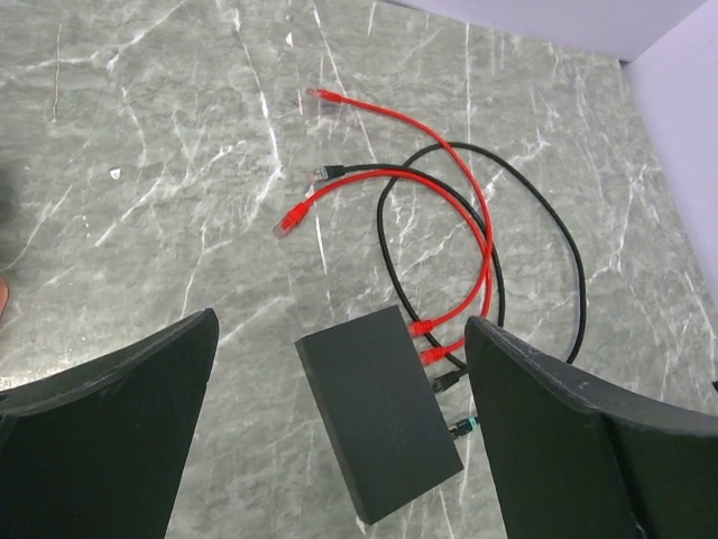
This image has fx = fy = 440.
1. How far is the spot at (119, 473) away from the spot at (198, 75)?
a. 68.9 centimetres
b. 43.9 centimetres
b
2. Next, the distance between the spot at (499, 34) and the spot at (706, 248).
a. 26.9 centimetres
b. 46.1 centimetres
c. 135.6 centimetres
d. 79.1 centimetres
b
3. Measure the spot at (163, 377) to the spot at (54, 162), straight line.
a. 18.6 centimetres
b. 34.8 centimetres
b
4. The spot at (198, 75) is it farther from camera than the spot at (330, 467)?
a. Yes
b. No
a
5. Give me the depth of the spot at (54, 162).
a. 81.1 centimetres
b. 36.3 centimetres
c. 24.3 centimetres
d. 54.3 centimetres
b
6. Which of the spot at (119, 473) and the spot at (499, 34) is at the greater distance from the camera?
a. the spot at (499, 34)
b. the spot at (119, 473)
a
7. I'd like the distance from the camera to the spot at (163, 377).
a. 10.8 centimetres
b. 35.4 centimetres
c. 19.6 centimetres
a
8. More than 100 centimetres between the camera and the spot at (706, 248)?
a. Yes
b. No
b
